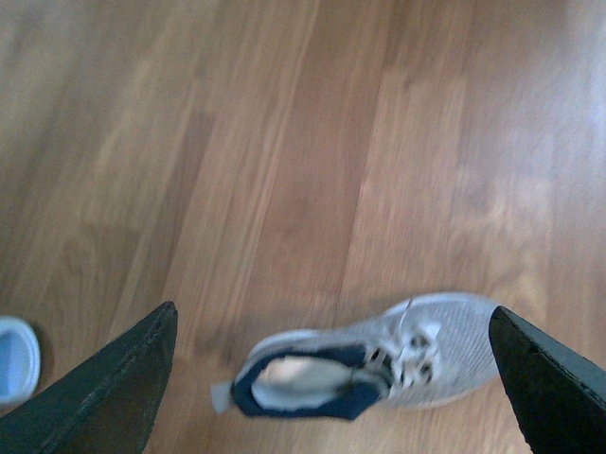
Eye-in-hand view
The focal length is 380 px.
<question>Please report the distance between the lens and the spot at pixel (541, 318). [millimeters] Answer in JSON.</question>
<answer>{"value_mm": 374}</answer>
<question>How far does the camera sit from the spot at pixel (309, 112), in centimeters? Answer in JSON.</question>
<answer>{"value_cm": 47.3}</answer>
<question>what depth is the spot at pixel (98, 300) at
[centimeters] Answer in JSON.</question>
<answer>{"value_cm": 46.3}</answer>
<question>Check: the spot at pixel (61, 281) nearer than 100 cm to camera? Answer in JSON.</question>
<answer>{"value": true}</answer>
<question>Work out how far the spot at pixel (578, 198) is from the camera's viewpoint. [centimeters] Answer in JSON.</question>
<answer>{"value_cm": 40.1}</answer>
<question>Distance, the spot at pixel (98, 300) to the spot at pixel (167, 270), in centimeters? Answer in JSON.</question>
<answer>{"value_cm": 9.5}</answer>
